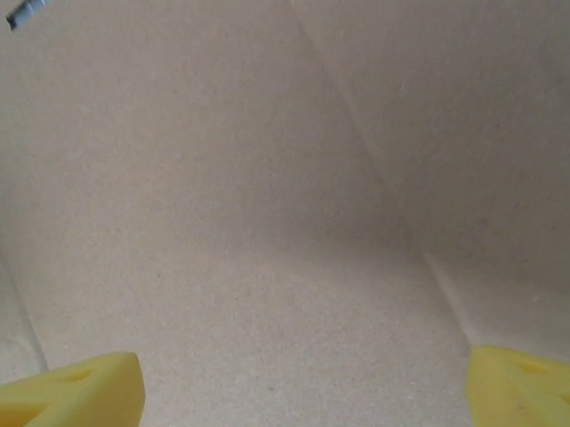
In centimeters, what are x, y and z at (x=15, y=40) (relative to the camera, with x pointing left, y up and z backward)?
(11.7, 7.5, -19.1)

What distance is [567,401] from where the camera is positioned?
0.225 ft

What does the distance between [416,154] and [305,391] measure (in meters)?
0.086

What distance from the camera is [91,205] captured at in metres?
0.180

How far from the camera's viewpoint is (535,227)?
121mm

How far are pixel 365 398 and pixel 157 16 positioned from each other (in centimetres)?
15.4

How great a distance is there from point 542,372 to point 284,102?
107 mm

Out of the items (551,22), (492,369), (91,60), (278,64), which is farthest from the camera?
(91,60)

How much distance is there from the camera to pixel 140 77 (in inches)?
6.61

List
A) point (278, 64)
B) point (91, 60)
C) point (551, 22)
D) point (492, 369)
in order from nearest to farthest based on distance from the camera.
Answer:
point (492, 369) < point (551, 22) < point (278, 64) < point (91, 60)

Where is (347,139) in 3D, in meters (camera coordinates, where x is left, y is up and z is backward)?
(-0.020, 0.024, -0.140)

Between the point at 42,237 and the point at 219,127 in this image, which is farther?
the point at 42,237

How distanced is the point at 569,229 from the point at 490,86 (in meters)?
0.046

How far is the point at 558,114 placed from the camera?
0.118 m

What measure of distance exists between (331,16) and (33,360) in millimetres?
187

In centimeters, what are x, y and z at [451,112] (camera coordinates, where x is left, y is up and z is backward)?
(-4.9, 3.0, -12.8)

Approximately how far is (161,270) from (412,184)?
9.8cm

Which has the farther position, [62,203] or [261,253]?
[62,203]

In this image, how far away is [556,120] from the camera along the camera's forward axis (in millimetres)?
118

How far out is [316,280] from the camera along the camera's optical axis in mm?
146

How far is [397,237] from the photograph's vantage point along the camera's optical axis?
0.445 feet

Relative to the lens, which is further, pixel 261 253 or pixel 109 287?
pixel 109 287

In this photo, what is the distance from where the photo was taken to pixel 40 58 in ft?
0.611
